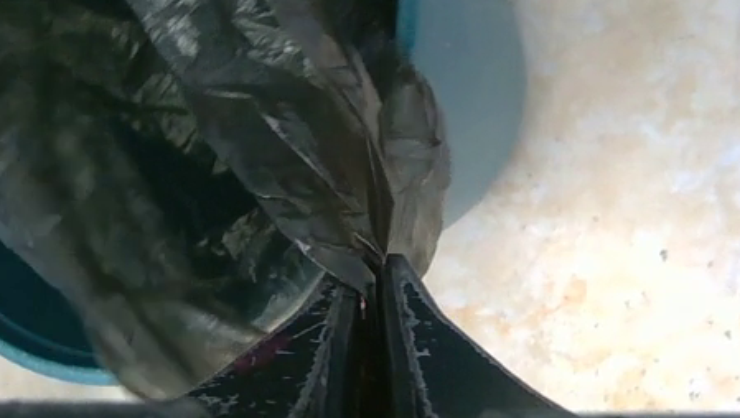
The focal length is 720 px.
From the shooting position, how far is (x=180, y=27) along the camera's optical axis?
16.1 cm

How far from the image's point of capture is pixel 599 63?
1.405ft

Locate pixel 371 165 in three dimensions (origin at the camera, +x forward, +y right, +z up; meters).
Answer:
(0.148, 0.000, 0.009)

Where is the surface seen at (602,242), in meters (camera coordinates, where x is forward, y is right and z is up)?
(0.435, 0.143, -0.021)

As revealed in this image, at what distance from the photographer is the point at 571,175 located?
440 mm

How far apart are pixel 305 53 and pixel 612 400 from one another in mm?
359

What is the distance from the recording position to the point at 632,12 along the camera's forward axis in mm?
419

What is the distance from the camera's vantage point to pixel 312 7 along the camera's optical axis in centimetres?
15.7

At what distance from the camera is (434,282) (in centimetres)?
48.0

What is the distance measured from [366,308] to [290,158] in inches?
1.89

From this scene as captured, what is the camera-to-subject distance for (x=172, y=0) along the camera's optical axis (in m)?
0.163

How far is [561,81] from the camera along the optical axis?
17.29 inches

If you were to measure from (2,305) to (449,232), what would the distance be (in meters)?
0.278

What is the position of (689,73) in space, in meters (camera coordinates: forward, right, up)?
(0.408, 0.188, 0.080)

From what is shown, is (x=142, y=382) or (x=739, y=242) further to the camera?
(x=739, y=242)

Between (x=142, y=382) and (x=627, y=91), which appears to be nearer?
(x=142, y=382)

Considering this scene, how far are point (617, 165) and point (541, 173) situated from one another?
0.046 metres

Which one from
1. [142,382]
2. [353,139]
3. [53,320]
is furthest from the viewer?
[53,320]

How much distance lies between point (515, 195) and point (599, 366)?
117mm

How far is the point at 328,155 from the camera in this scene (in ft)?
0.480

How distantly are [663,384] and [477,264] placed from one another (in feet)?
0.434

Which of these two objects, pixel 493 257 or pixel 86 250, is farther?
pixel 493 257

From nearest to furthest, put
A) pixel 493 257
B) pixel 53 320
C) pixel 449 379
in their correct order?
pixel 449 379 < pixel 53 320 < pixel 493 257
